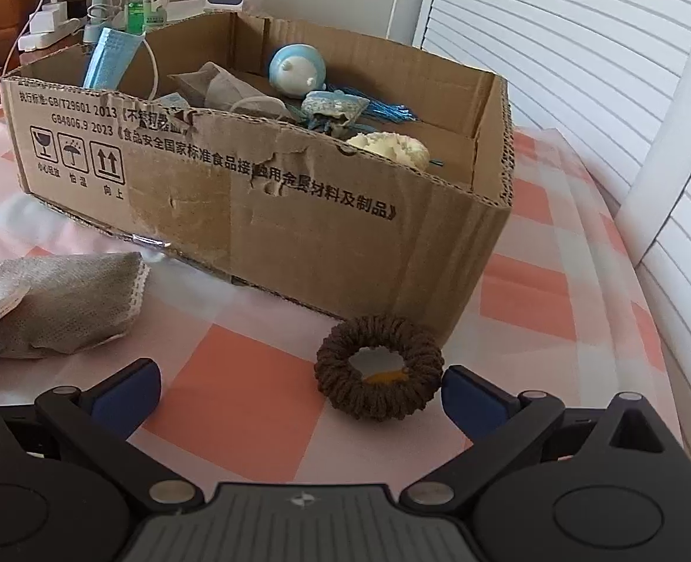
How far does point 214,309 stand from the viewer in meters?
0.184

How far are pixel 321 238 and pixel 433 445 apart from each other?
0.088 m

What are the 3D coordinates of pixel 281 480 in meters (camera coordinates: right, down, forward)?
(-0.020, 0.067, 0.136)

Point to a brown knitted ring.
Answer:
(379,367)

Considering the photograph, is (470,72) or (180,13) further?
(180,13)

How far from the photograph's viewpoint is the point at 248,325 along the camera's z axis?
0.597 feet

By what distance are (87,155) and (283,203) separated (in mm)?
102

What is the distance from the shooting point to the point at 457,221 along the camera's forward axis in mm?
142

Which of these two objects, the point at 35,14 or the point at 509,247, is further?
the point at 35,14

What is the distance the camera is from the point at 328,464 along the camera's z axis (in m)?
0.143

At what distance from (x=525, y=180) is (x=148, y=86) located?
30.7cm

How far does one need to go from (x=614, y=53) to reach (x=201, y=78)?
416mm

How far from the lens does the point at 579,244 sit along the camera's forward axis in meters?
0.279

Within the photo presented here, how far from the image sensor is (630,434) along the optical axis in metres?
0.077

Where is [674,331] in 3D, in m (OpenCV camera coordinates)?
(0.267, 0.042, 0.278)

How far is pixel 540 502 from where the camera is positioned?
53 mm

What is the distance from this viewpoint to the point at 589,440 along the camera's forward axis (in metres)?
0.071

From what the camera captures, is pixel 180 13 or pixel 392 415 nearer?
pixel 392 415
